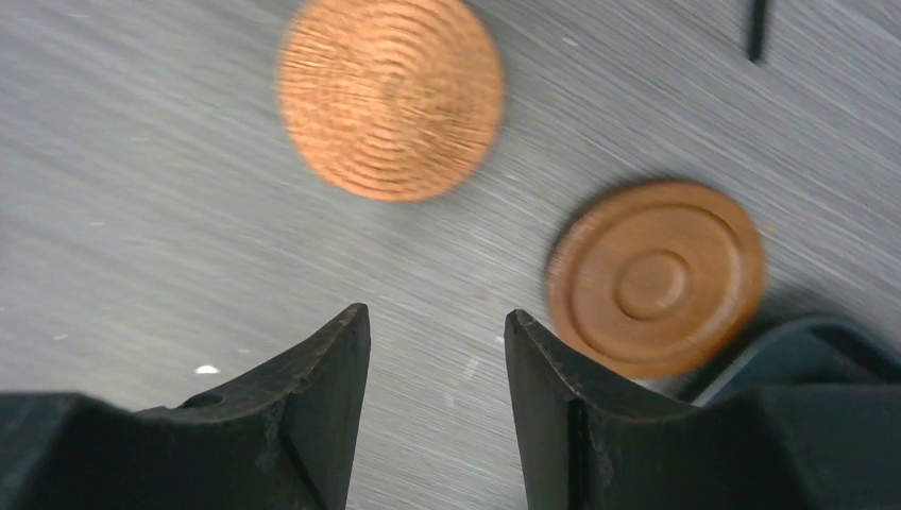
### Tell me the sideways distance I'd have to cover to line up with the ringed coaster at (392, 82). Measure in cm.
To line the gripper up with the ringed coaster at (392, 82), it needs to move 2.0cm to the left.

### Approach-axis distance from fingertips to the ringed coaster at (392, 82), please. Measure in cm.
For the fingertips to be even with the ringed coaster at (392, 82), the arm must advance 10.8cm.

